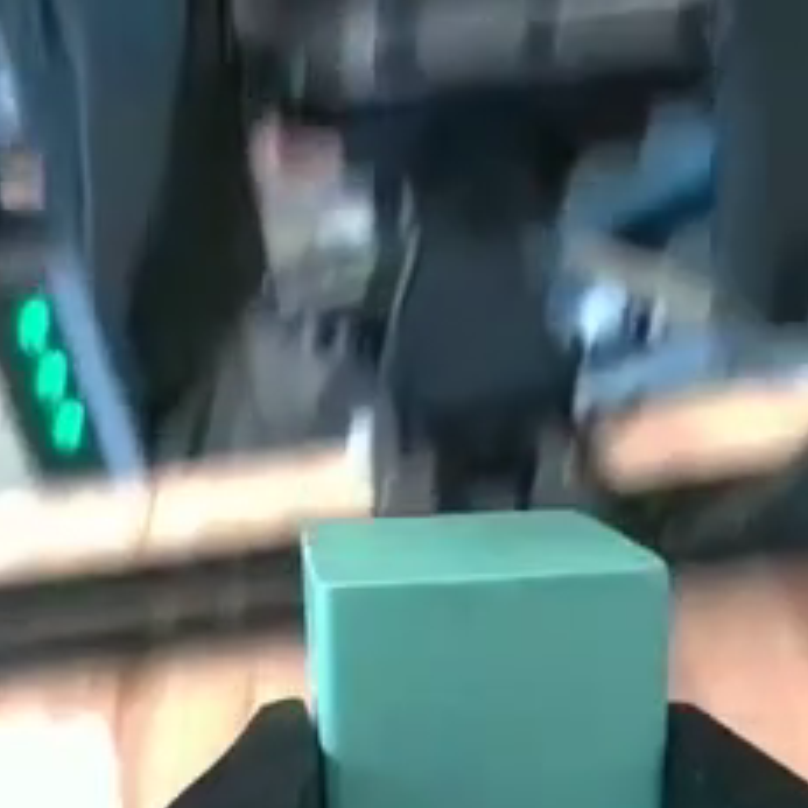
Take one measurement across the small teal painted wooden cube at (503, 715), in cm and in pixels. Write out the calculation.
Physical size ≈ 3.0 cm
Edge pixels: (319, 727), (664, 706)
Size in pixels = √((664 - 319)² + (727 - 706)²) = 346 px
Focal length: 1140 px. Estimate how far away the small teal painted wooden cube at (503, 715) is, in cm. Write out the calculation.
Distance from the camera = focal length × physical size / size in pixels = 1140 × 3.0 / 346 = 9.9 cm
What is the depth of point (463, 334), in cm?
52.6
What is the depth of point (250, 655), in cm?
59.7
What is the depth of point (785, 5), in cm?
10.7
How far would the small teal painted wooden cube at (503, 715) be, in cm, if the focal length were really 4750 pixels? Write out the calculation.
Distance from the camera = focal length × physical size / size in pixels = 4750 × 3.0 / 346 = 41.2 cm
